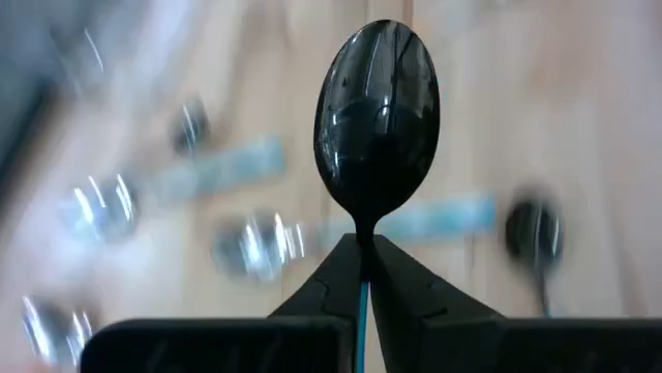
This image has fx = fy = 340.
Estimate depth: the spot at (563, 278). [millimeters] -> 209 millimeters.
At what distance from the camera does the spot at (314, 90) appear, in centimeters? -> 31.3 centimeters.
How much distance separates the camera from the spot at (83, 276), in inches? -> 11.5 inches.
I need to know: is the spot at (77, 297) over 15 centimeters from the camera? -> Yes.
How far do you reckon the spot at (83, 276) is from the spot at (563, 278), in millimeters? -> 375 millimeters.
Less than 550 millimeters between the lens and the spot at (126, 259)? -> Yes.
